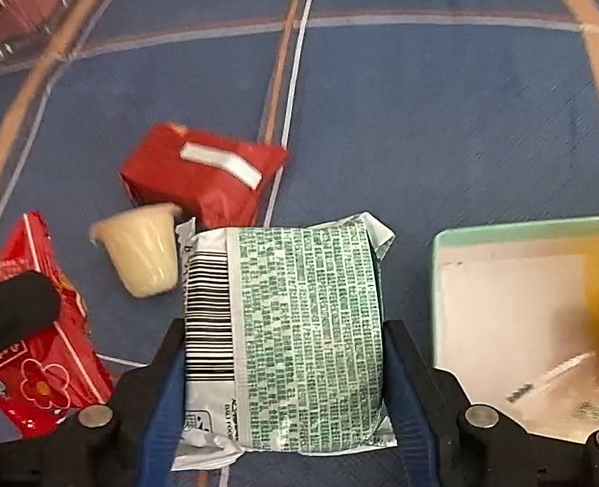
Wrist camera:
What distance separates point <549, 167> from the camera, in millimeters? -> 210 mm
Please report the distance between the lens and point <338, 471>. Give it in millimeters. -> 174 mm
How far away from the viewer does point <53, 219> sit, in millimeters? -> 254 mm
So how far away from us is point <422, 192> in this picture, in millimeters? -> 217 mm
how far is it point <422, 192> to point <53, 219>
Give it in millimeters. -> 217 mm
